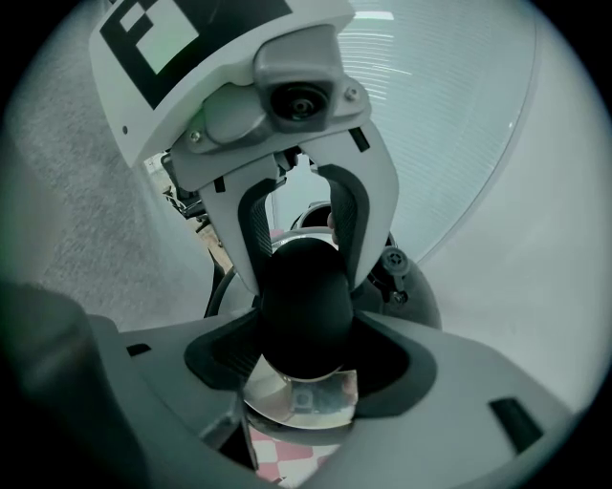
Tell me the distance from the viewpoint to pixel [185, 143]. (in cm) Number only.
6.2
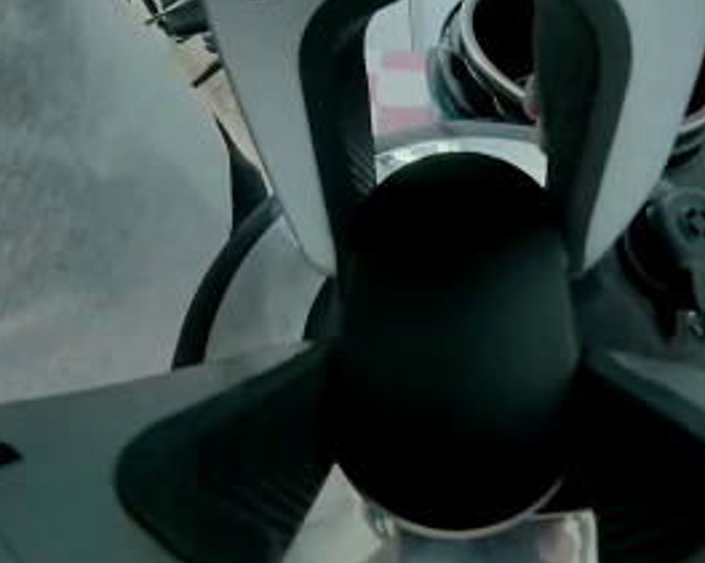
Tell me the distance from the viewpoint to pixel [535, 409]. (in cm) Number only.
7.7
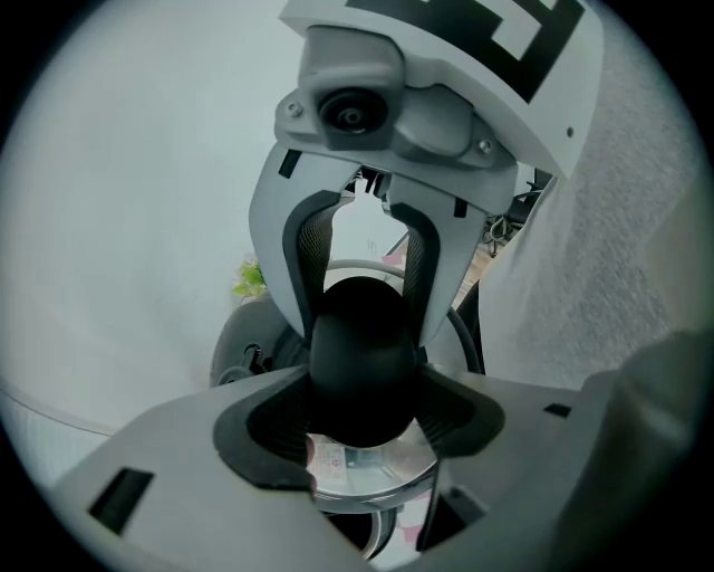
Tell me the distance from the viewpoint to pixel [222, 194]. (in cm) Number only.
39.2
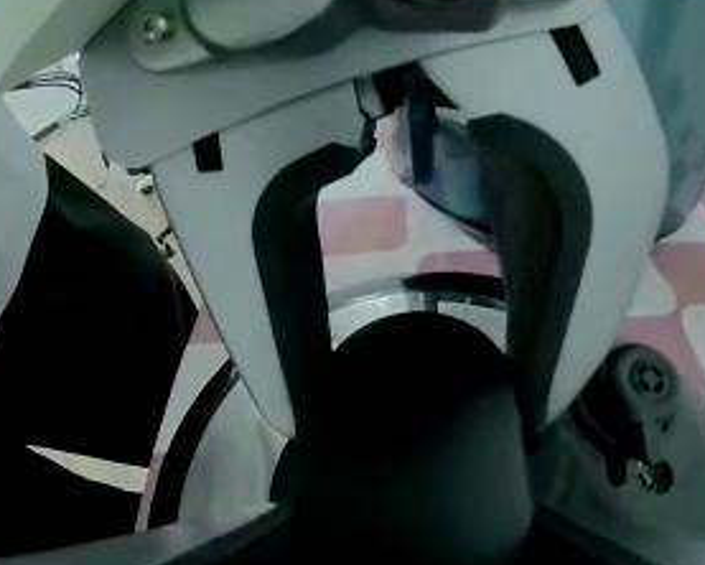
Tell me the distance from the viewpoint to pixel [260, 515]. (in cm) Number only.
7.4
